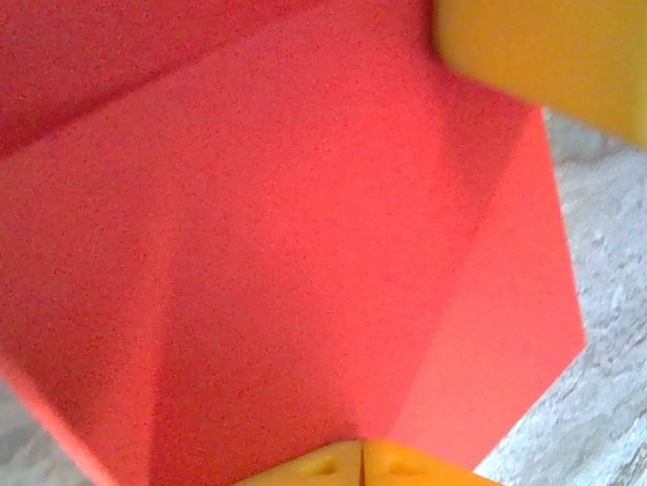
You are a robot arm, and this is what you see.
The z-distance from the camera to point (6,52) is 56 millimeters.
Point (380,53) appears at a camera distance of 81 millimeters.
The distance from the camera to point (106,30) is 60 millimeters.
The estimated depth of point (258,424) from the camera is 78 millimeters.
